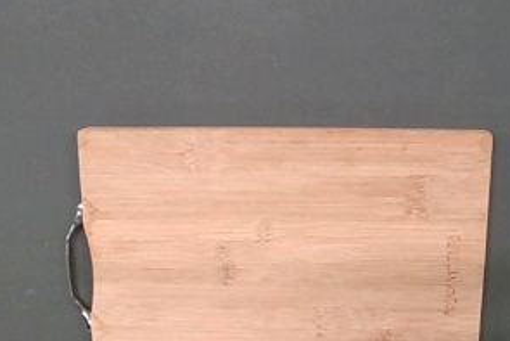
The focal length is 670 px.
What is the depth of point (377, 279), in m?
0.557
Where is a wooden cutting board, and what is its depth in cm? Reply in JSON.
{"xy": [277, 265], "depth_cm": 55.7}
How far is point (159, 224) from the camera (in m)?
0.553
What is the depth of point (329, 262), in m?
0.555
